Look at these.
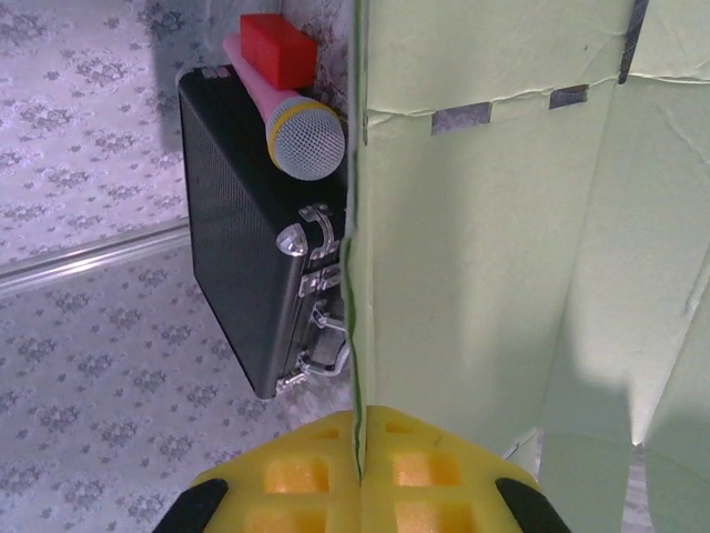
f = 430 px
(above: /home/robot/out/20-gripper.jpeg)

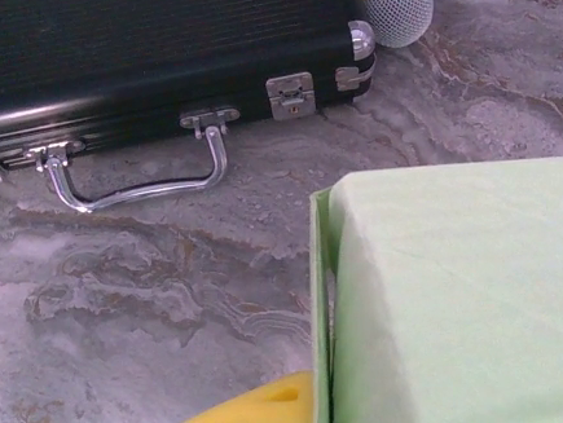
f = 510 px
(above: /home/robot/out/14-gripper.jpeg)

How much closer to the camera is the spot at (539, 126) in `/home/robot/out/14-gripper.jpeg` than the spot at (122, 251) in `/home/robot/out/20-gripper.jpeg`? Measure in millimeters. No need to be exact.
456
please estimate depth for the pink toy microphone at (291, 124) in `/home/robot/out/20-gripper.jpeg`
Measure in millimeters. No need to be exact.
270
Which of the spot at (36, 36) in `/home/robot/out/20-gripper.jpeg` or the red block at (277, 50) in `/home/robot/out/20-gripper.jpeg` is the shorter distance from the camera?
red block at (277, 50) in `/home/robot/out/20-gripper.jpeg`
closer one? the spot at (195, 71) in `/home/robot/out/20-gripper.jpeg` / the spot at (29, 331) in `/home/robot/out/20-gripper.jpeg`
spot at (195, 71) in `/home/robot/out/20-gripper.jpeg`
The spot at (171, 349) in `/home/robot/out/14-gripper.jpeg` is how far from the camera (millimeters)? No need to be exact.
287
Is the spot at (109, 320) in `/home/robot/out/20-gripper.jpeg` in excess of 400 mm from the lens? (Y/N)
Y
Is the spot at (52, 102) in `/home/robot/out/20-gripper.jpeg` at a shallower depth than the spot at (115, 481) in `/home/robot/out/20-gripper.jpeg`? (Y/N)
Y
